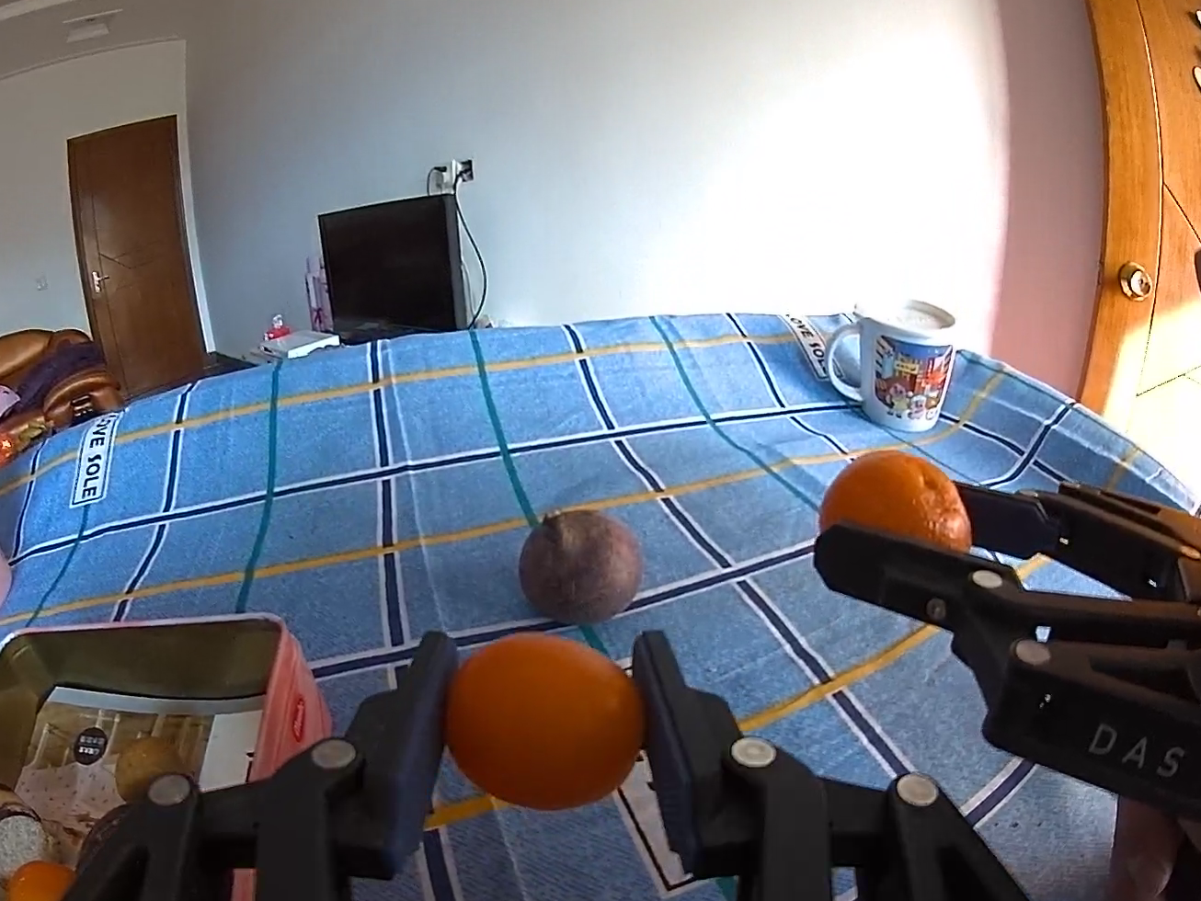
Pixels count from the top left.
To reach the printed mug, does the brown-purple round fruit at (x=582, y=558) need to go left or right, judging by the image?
right
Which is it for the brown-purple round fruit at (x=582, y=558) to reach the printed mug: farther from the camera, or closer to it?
farther
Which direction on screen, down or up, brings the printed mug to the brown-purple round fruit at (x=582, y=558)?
down
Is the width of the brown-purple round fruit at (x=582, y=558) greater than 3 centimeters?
yes
